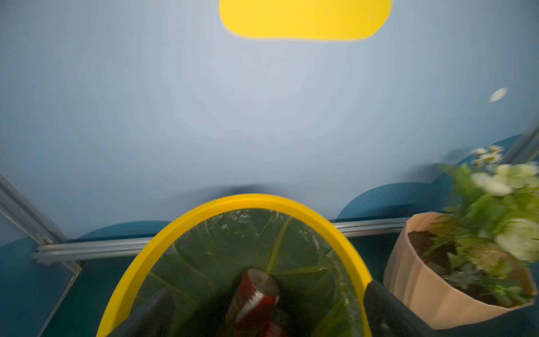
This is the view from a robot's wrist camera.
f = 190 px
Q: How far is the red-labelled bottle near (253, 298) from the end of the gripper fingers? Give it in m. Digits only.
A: 0.210
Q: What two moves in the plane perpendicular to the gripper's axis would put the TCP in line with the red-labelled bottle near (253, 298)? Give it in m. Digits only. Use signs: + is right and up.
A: -0.016, -0.173
